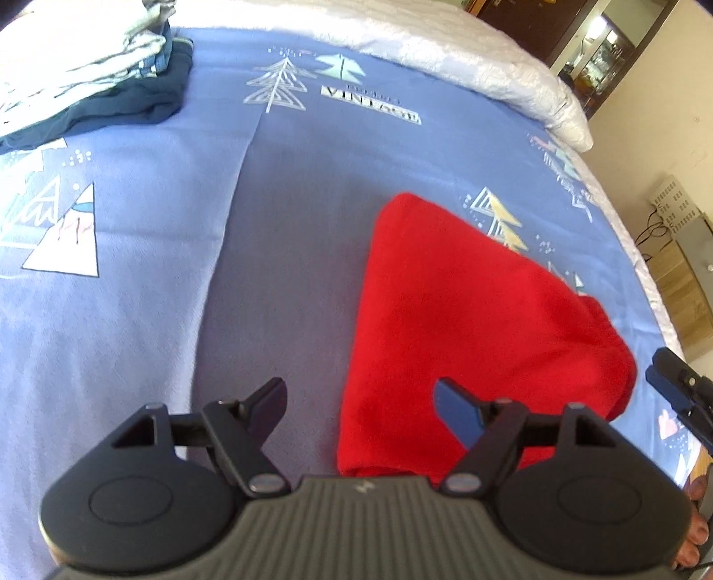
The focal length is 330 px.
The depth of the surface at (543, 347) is 22.6 cm.
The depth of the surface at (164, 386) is 17.5 cm.
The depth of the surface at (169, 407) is 17.0 cm.
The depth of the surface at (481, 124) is 57.3 cm.
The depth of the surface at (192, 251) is 22.8 cm.
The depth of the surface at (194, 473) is 5.9 cm.
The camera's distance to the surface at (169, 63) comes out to 29.1 cm.
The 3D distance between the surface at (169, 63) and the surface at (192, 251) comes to 31.0 cm.
